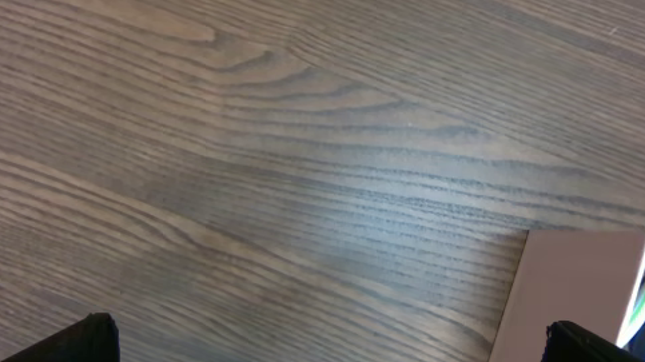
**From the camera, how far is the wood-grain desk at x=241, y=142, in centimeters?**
28.1 centimetres

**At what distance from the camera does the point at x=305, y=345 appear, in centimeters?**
26.9 centimetres

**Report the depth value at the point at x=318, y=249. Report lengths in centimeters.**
27.5 centimetres

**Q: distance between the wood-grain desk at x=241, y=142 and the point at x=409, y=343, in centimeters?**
16.7 centimetres

